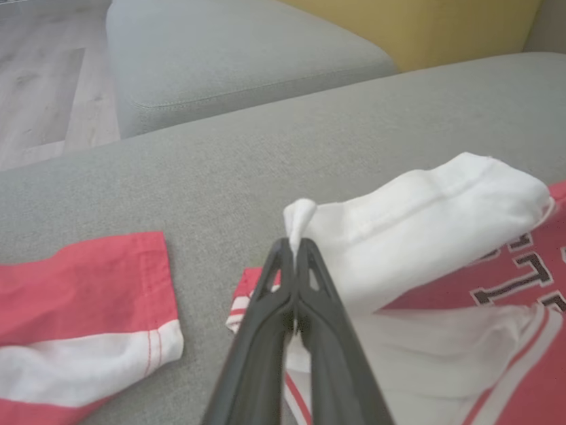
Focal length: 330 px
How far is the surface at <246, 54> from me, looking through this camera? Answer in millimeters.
roughly 634 millimeters
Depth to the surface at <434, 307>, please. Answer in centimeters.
roughly 20.1 centimeters
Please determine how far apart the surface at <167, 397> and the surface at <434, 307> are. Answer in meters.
roughly 0.159 meters
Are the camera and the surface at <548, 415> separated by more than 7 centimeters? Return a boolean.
true
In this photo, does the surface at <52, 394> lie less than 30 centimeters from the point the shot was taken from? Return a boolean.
true
